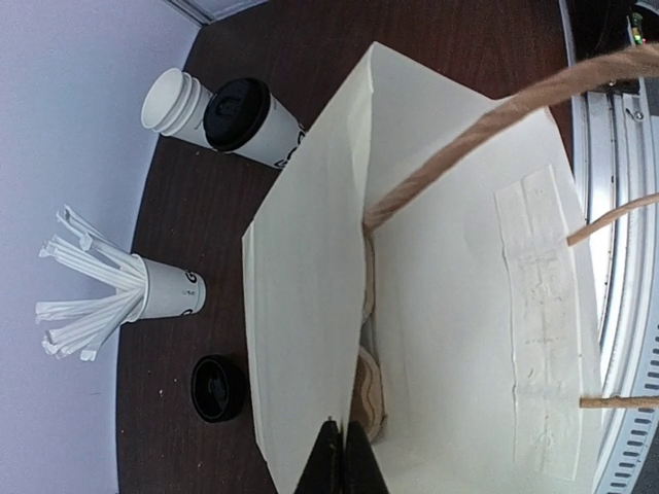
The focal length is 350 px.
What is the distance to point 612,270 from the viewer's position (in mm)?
246

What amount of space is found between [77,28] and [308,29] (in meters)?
0.454

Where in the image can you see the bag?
(309, 257)

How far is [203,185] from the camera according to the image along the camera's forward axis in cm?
51.5

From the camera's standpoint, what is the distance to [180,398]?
482 mm

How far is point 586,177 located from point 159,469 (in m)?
0.774

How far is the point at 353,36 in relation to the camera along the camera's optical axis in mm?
418

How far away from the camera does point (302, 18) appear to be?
1.552ft

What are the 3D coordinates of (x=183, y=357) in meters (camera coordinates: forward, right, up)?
(0.488, -0.241, -0.155)

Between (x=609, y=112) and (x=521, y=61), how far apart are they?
0.112 metres

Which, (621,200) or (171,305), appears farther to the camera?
(171,305)

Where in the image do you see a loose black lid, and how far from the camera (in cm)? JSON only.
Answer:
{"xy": [218, 388], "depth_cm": 41.9}

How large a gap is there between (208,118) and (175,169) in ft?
0.883

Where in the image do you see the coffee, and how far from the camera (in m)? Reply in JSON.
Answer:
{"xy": [250, 124], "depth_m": 0.319}

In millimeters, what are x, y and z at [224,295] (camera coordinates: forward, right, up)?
(458, -157, -52)

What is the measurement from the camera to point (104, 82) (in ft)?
1.680

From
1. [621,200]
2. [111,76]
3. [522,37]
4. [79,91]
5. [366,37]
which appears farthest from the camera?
[111,76]

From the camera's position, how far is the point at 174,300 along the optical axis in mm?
422

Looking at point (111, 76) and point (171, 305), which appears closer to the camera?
point (171, 305)

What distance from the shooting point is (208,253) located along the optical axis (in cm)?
48.5
